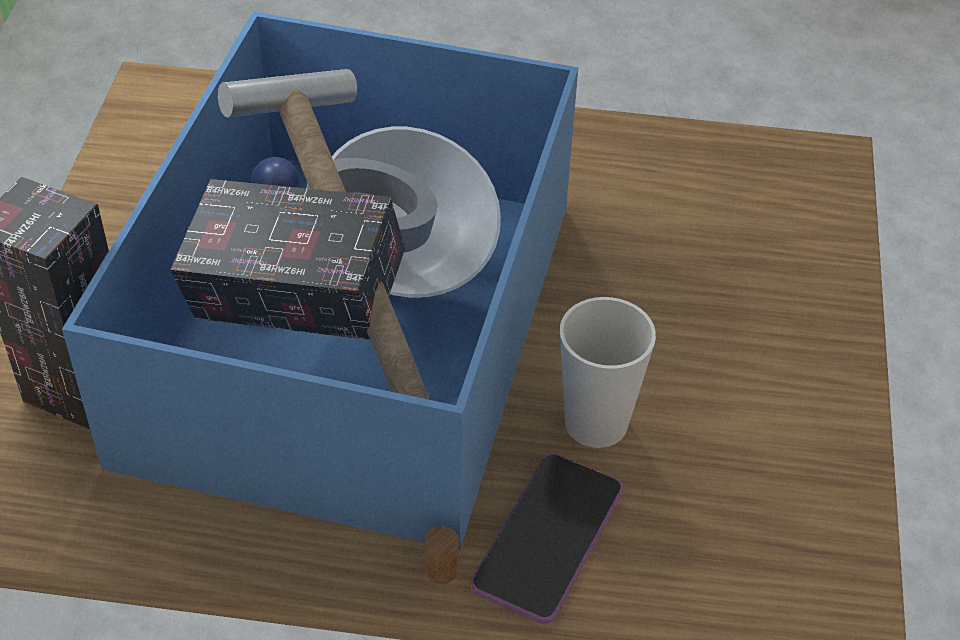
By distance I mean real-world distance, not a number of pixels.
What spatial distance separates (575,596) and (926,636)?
124.2cm

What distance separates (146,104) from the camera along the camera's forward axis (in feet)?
4.944

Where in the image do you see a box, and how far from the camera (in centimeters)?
(45, 288), 110.1 centimeters

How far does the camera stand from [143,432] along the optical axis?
1.143m

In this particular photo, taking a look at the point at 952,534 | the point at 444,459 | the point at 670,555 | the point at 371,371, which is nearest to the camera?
the point at 444,459

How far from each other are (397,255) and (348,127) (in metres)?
0.285

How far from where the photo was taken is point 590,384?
1153 mm

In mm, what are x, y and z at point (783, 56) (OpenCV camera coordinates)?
(641, -557, 3122)

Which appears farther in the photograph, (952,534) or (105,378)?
(952,534)

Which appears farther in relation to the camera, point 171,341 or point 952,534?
point 952,534

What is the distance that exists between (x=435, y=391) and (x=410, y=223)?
0.154 m

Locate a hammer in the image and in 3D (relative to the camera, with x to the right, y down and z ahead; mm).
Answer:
(325, 177), at (-119, -110, 1138)

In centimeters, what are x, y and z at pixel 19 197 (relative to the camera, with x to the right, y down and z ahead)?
(-34.8, -9.3, 111.8)

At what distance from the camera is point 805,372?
4.207 ft

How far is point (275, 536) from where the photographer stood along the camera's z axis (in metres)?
1.157

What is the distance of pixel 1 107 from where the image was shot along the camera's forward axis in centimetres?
296.0

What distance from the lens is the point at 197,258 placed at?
1113 mm

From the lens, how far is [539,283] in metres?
1.321

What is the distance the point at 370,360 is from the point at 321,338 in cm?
5.0
